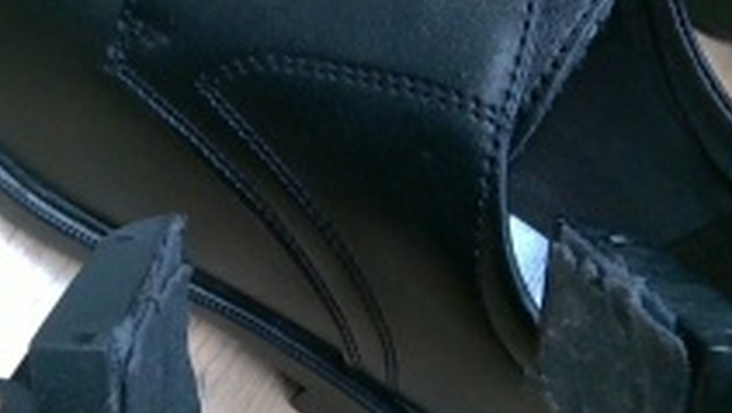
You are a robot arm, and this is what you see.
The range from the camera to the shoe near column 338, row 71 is 127 millimeters.
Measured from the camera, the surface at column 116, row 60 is 139 millimeters away.
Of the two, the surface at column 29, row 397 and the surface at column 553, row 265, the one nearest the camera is the surface at column 29, row 397.
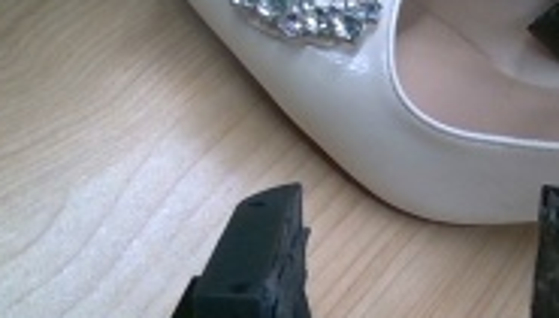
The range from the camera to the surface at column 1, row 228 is 171 millimeters.
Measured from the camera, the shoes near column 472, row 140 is 173 millimeters away.
